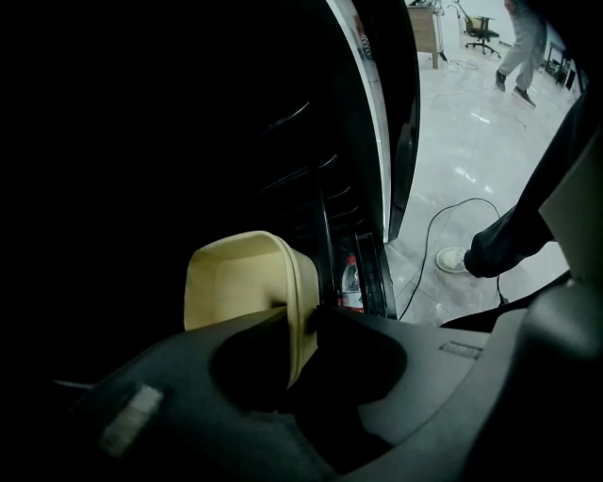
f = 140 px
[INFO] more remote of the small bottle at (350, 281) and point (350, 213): The small bottle at (350, 281)
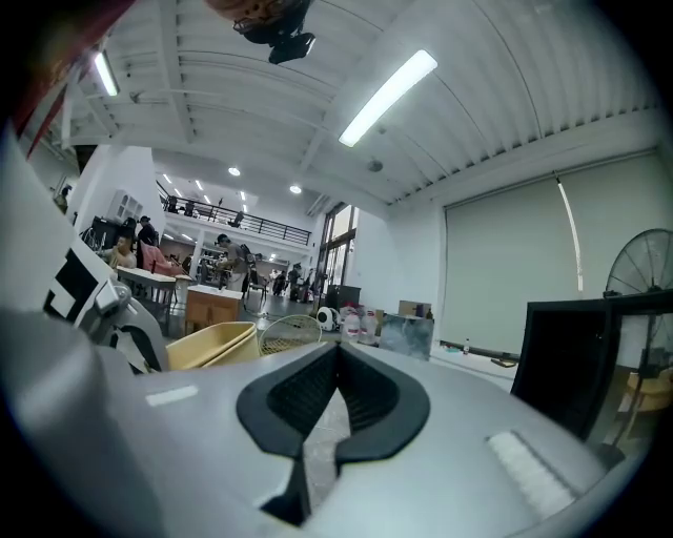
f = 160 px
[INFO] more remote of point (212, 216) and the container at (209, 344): Point (212, 216)
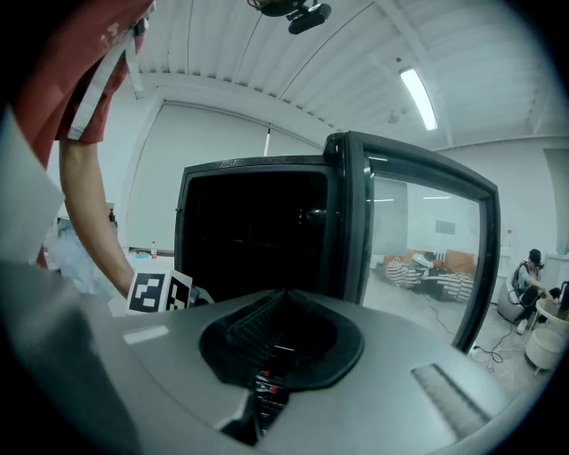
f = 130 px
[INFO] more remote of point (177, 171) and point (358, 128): Point (358, 128)
